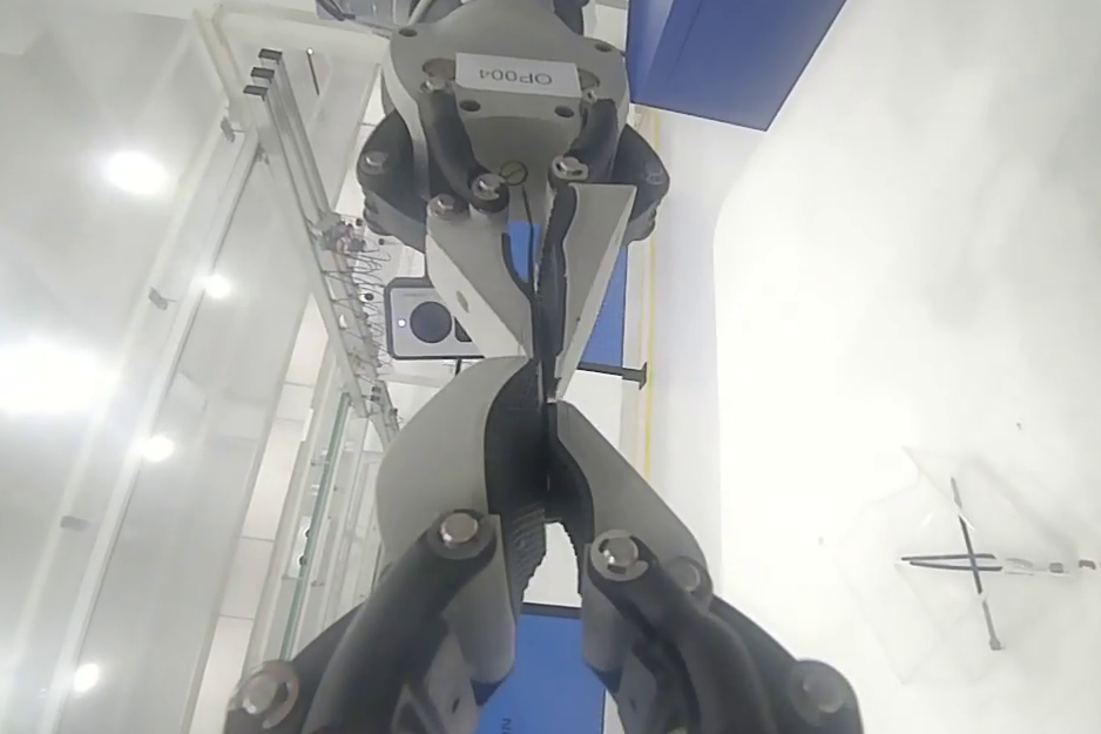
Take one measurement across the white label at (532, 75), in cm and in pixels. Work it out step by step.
Physical span ≈ 3.6 cm
Endpoints: (457, 70), (578, 79)
Apparent span = √((578 - 457)² + (79 - 70)²) = 121 px
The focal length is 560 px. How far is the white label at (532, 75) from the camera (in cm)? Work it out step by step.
Depth = focal length × physical span / apparent span = 560 × 3.6 / 121 = 16.7 cm
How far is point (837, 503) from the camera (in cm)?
42.6
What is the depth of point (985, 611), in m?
0.29
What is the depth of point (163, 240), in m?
4.55
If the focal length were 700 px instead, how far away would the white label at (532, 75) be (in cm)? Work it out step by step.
Depth = focal length × physical span / apparent span = 700 × 3.6 / 121 = 20.8 cm
